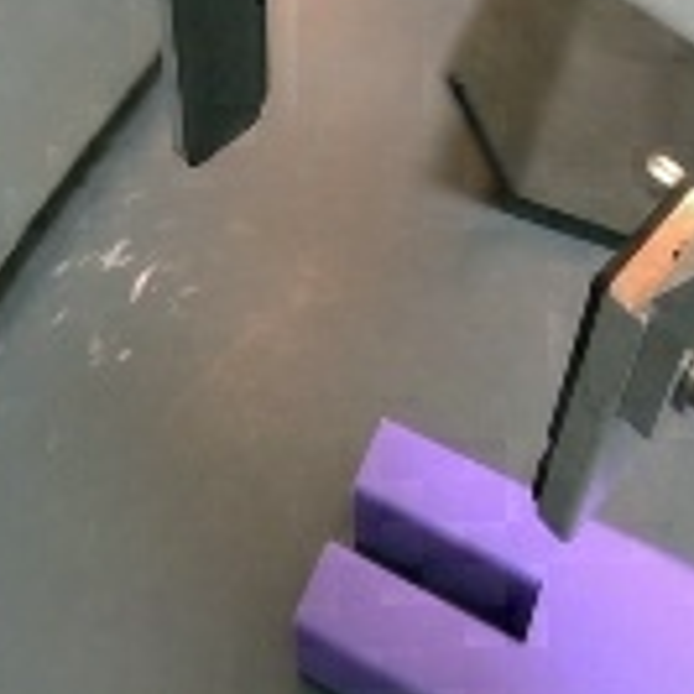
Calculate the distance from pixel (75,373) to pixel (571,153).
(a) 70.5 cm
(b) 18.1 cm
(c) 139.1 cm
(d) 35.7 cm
(b)
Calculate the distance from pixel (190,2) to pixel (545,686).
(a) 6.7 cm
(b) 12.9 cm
(b)
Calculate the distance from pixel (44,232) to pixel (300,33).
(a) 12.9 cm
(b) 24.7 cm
(a)
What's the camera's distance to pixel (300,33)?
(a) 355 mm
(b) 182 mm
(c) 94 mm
(a)
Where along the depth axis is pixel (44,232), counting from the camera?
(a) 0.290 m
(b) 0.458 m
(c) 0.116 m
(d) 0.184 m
(a)
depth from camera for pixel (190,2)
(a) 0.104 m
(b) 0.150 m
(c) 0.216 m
(b)
